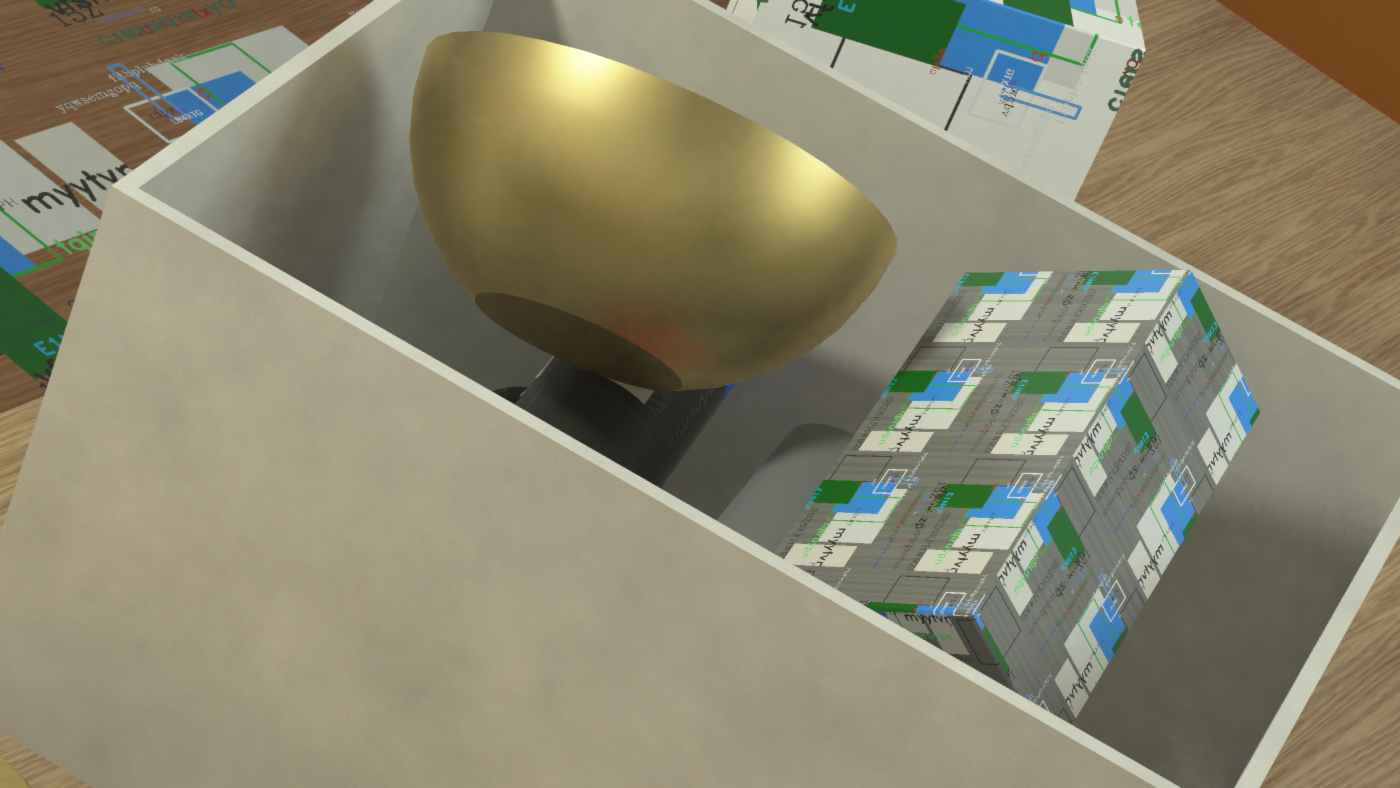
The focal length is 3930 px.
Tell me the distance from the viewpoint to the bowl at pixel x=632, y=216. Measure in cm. 129
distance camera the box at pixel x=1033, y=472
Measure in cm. 127
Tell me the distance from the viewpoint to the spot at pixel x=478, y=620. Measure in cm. 124
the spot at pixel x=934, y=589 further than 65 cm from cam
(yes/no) yes
